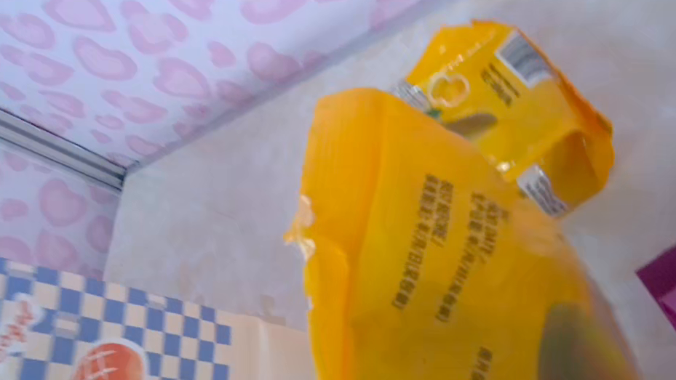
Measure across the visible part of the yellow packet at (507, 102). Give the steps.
Actual size ≈ 13.1 cm
Opposite edges: (431, 42), (605, 179)
Size in the image = √((605 − 431)² + (179 − 42)²) = 221 px
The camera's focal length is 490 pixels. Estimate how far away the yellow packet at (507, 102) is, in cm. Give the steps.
Distance from the camera = focal length × actual size ÷ size in the image = 490 × 13.1 ÷ 221 = 29.0 cm
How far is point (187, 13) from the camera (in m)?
0.500
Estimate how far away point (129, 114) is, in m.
0.678
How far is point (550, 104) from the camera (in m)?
0.252
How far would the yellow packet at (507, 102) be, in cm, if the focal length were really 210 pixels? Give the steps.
Distance from the camera = focal length × actual size ÷ size in the image = 210 × 13.1 ÷ 221 = 12.4 cm
